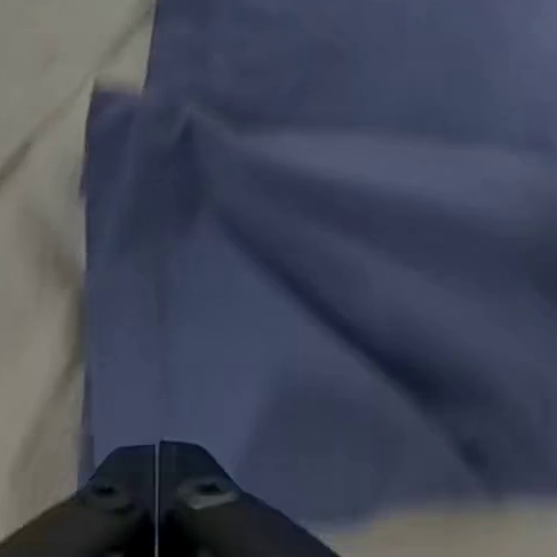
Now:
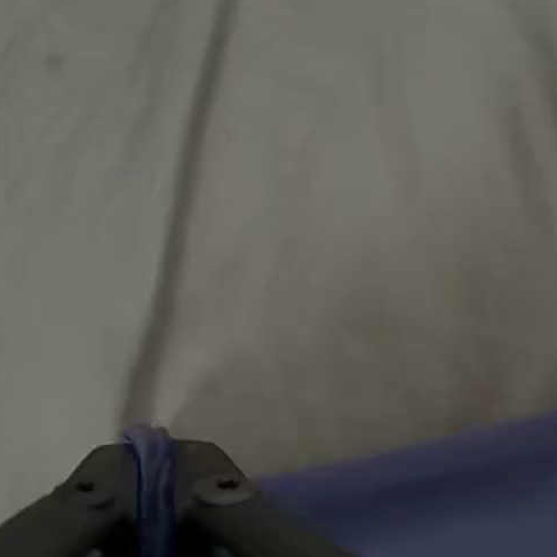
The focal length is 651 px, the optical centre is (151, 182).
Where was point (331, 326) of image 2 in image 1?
out of view
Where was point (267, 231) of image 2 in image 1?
out of view
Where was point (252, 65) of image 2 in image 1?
out of view
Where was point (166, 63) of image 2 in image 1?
out of view
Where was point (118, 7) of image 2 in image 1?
out of view
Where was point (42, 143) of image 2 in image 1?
out of view
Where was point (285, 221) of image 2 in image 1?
out of view
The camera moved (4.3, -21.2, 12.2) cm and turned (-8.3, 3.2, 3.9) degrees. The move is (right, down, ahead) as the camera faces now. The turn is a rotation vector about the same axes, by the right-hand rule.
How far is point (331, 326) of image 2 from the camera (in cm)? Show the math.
In image 1: out of view, so can't triangulate
Depth ~ 13.7 cm
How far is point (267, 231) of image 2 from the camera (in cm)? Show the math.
In image 1: out of view, so can't triangulate
Depth ~ 14.4 cm
